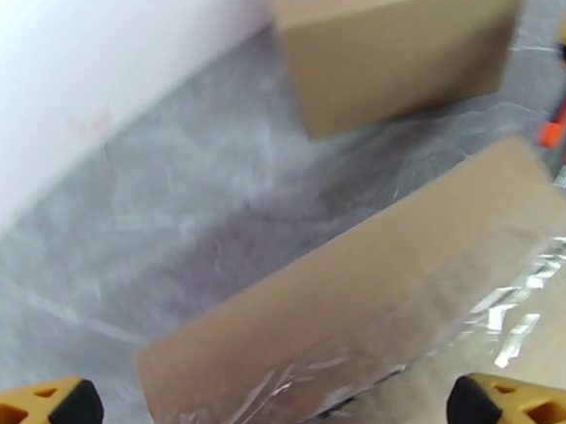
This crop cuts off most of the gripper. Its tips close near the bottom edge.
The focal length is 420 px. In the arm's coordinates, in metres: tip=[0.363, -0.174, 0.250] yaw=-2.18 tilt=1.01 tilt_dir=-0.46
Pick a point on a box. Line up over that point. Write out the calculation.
Box: pixel (394, 28)
Going straight down, the gripper lands at: (326, 405)
Gap right in the picture: about 0.068 m
Gap up in the picture: about 0.264 m
Picture right, in the arm's axes = (cos(yaw), sin(yaw)) = (cos(-2.18), sin(-2.18)) = (-0.572, -0.820)
Picture up, in the arm's axes = (-sin(yaw), cos(yaw)) = (0.820, -0.572)
Move = gap right * picture right + gap up * picture up = 0.068 * (-0.572, -0.820) + 0.264 * (0.820, -0.572) = (0.178, -0.207) m
Target = tip + move = (0.363, -0.174) + (0.178, -0.207) = (0.541, -0.381) m
Length of the move = sqrt(0.178^2 + (-0.207)^2) = 0.273 m
Lined up before moving (within 0.02 m)? 0.273 >= 0.02, so no
